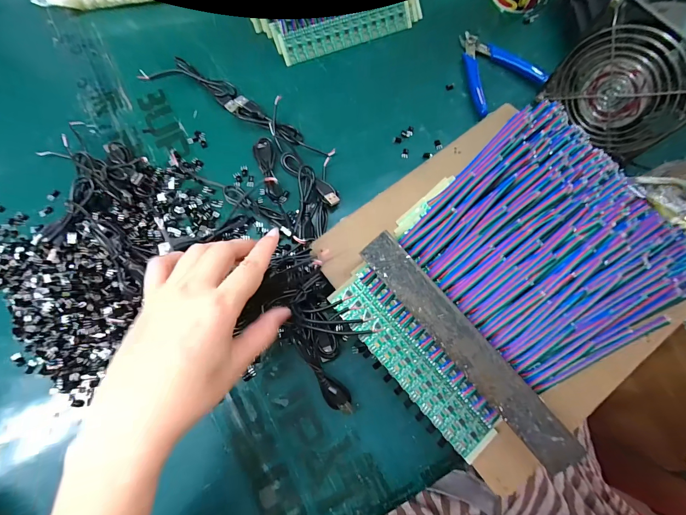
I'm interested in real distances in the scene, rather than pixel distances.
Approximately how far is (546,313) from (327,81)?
332mm

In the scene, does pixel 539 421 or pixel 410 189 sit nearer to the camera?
pixel 539 421

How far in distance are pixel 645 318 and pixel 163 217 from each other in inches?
15.98

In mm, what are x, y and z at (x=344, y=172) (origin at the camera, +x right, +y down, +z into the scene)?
(2, -92, 342)

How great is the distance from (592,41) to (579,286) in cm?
22.6

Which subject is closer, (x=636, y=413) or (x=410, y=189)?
(x=410, y=189)

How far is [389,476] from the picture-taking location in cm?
26.6

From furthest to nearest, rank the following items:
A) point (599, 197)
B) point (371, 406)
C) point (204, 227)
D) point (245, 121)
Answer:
point (245, 121), point (204, 227), point (371, 406), point (599, 197)

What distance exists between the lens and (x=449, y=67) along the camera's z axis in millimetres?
371

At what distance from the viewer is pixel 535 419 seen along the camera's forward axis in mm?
224

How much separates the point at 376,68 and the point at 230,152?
0.199 metres

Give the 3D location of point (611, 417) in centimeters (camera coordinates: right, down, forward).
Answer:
(54.7, 32.7, 63.8)

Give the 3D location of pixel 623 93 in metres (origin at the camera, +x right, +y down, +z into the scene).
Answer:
(0.251, -0.146, 0.280)

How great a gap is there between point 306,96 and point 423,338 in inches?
11.70

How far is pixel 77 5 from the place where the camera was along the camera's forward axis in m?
0.379

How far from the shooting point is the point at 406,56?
377 millimetres

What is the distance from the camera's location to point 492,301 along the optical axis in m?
0.247

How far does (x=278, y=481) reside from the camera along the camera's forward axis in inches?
10.37

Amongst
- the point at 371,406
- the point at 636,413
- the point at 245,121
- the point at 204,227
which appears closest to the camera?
the point at 371,406

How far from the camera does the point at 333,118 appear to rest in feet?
1.178

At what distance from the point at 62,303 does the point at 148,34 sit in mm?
342

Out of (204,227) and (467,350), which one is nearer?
(467,350)

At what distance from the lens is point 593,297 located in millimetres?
220
